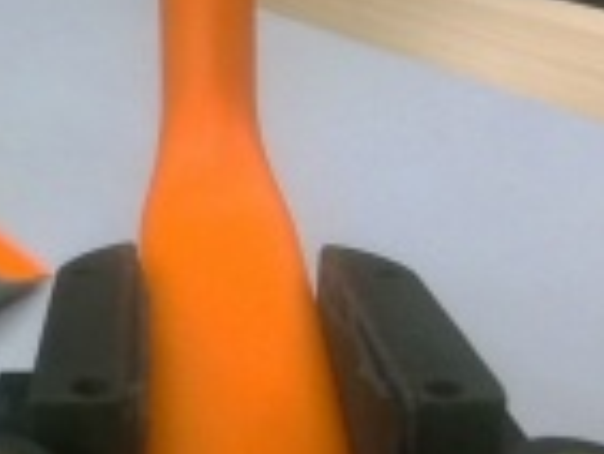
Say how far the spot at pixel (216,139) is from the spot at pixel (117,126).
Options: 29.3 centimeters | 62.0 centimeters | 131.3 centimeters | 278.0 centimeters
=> 29.3 centimeters
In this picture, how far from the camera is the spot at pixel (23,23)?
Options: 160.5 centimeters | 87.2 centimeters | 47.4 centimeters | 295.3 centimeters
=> 47.4 centimeters
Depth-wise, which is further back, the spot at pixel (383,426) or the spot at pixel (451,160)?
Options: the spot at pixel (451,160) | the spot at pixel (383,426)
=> the spot at pixel (451,160)
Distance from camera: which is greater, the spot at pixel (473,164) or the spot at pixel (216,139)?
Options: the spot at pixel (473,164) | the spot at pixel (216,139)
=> the spot at pixel (473,164)
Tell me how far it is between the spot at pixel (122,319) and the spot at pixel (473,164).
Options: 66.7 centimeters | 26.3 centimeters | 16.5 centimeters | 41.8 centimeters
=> 26.3 centimeters
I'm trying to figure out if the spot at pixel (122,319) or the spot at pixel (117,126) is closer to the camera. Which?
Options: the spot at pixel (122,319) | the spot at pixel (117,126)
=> the spot at pixel (122,319)
